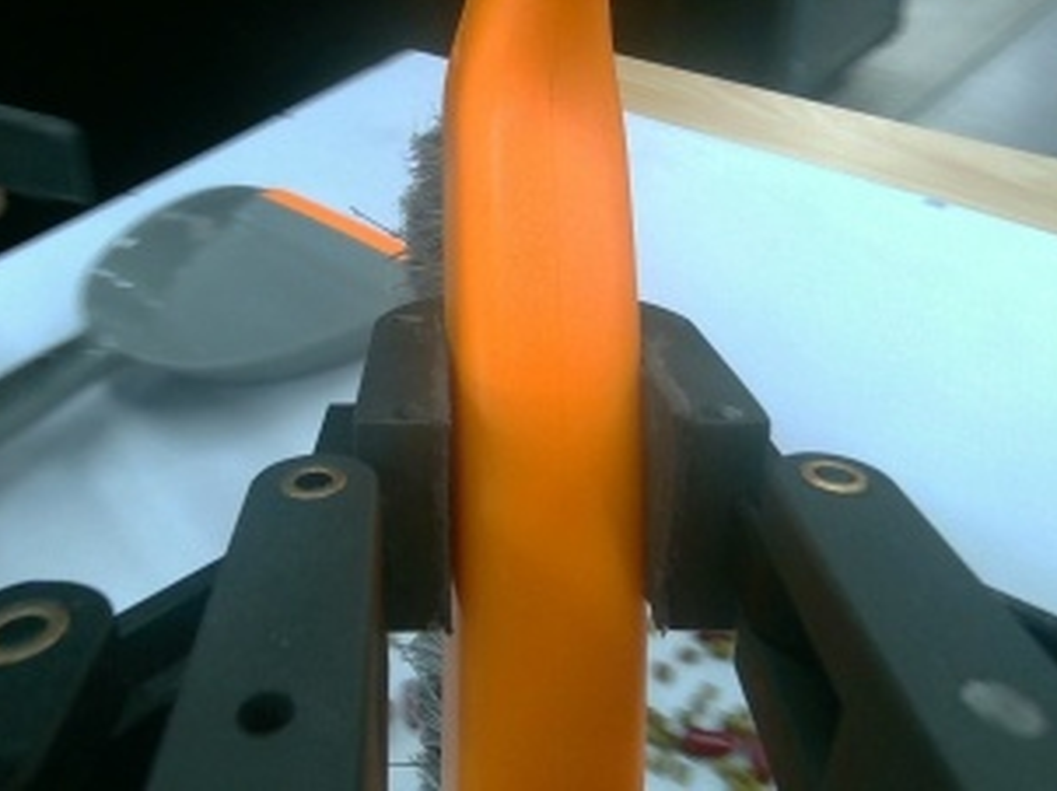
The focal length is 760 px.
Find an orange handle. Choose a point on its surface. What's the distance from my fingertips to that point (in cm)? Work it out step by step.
Where the fingertips would meet: pixel (530, 429), depth ~ 11.2 cm
Orange handle: pixel (540, 726), depth ~ 8.3 cm
Ahead = object depth - fingertip depth = 8.3 - 11.2 = -2.9 cm
Right of the fingertips ~ -0.1 cm
Down from the fingertips ~ 3.0 cm
Straight-line distance = sqrt(ahead**2 + right**2 + down**2) = sqrt((-2.9)**2 + (-0.1)**2 + 3.0**2) = 4.2 cm
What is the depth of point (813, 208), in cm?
37.8
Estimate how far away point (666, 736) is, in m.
0.21
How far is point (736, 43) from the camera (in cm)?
146.0
